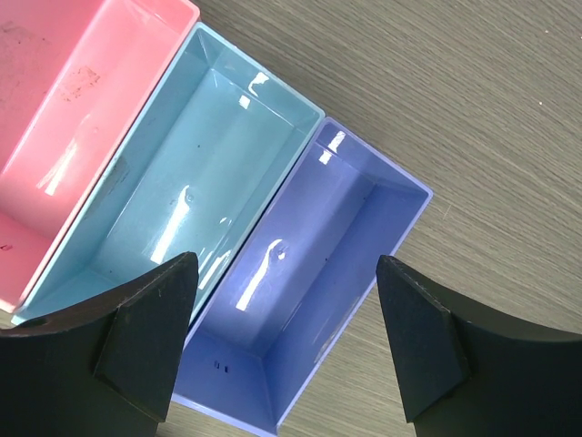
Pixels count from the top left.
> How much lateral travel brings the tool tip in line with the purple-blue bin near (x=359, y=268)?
My estimate is 4.4 cm to the right.
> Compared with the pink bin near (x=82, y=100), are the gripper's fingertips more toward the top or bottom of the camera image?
The gripper's fingertips are closer to the bottom edge than the pink bin near (x=82, y=100).
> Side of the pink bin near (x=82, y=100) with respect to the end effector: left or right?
Pretty sure it's left.
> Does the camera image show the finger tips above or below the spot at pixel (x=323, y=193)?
In the camera image, the finger tips are below the spot at pixel (x=323, y=193).
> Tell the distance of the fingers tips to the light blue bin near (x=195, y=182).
I'd put it at 11.8 cm.
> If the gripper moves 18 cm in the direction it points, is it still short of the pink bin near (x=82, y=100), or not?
Nope.
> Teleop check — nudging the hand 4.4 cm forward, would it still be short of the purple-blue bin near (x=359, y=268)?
Nope.
